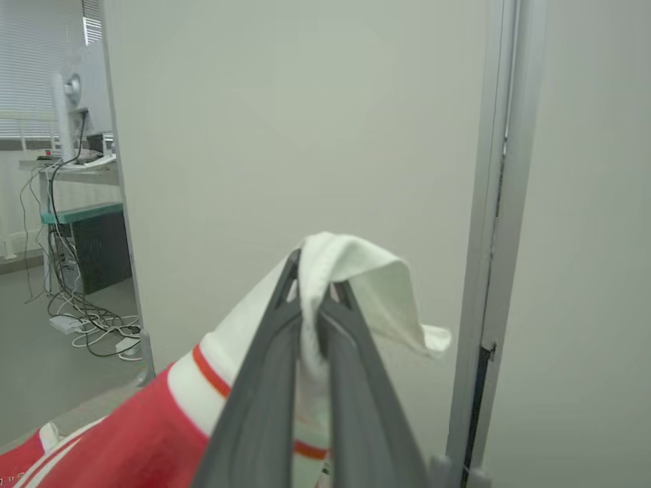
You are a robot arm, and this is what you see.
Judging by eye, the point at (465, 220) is 22in from the camera.
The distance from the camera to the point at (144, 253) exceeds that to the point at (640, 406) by 22in.
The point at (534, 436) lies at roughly 22in from the camera.
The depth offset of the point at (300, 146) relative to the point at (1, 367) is -29in.
